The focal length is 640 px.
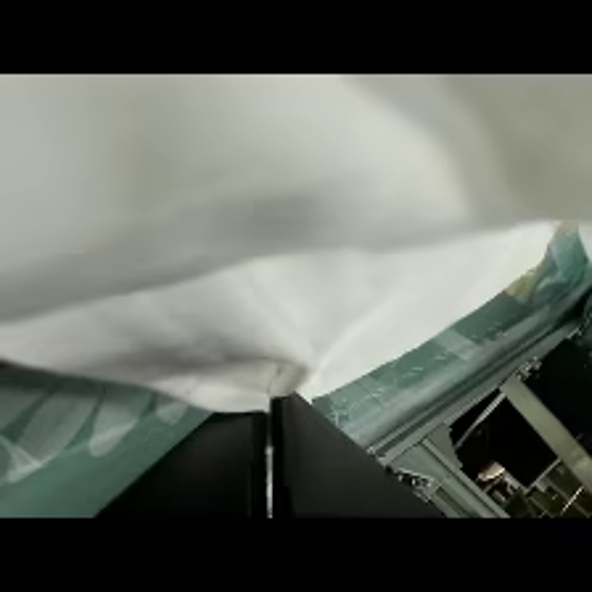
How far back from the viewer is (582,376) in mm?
593

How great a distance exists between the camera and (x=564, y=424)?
569mm

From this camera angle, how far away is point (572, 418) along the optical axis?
57.0 centimetres

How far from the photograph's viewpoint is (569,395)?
23.02 inches

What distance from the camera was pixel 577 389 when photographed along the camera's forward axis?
1.923 feet

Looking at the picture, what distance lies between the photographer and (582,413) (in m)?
0.571
